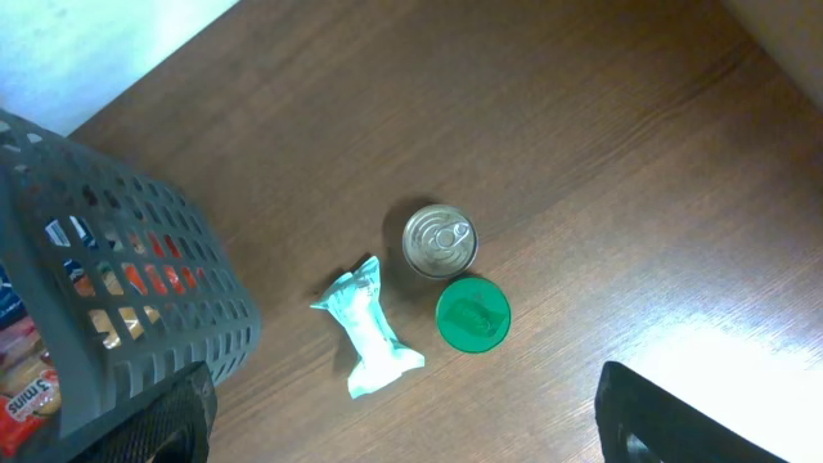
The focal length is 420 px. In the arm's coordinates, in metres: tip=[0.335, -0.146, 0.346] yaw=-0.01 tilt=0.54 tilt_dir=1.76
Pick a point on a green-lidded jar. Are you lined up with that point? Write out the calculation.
Green-lidded jar: at (472, 315)
Where the gripper would land: (446, 299)
Gap right in the image ≈ 0.023 m
Gap up in the image ≈ -0.014 m
Image right, in the arm's axes = (cos(yaw), sin(yaw)) = (cos(-0.01), sin(-0.01)) = (1.000, -0.010)
Image up, in the arm's axes = (-sin(yaw), cos(yaw)) = (0.010, 1.000)
Move = gap right · image right + gap up · image up = 0.023 · (1.000, -0.010) + (-0.014) · (0.010, 1.000) = (0.023, -0.014) m
Goal = tip + move = (0.335, -0.146) + (0.023, -0.014) = (0.358, -0.160) m
Length of the move = √(0.023² + (-0.014)²) = 0.027 m
Lined up (within 0.02 m)? 0.027 ≥ 0.02, so no
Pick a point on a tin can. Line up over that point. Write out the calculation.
Tin can: at (439, 241)
Where the gripper would land: (446, 299)
Gap right in the image ≈ -0.009 m
Gap up in the image ≈ 0.055 m
Image right, in the arm's axes = (cos(yaw), sin(yaw)) = (cos(-0.01), sin(-0.01)) = (1.000, -0.010)
Image up, in the arm's axes = (-sin(yaw), cos(yaw)) = (0.010, 1.000)
Move = gap right · image right + gap up · image up = -0.009 · (1.000, -0.010) + 0.055 · (0.010, 1.000) = (-0.008, 0.055) m
Goal = tip + move = (0.335, -0.146) + (-0.008, 0.055) = (0.327, -0.091) m
Length of the move = √((-0.008)² + 0.055²) = 0.056 m
Lined up before the move (within 0.02 m)? 0.056 ≥ 0.02, so no
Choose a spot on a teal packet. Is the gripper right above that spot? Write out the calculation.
Teal packet: at (370, 331)
Where the gripper would land: (446, 299)
Gap right in the image ≈ -0.076 m
Gap up in the image ≈ -0.035 m
Image right, in the arm's axes = (cos(yaw), sin(yaw)) = (cos(-0.01), sin(-0.01)) = (1.000, -0.010)
Image up, in the arm's axes = (-sin(yaw), cos(yaw)) = (0.010, 1.000)
Move = gap right · image right + gap up · image up = -0.076 · (1.000, -0.010) + (-0.035) · (0.010, 1.000) = (-0.076, -0.034) m
Goal = tip + move = (0.335, -0.146) + (-0.076, -0.034) = (0.259, -0.180) m
Length of the move = √((-0.076)² + (-0.034)²) = 0.083 m
Lined up (within 0.02 m)? 0.083 ≥ 0.02, so no
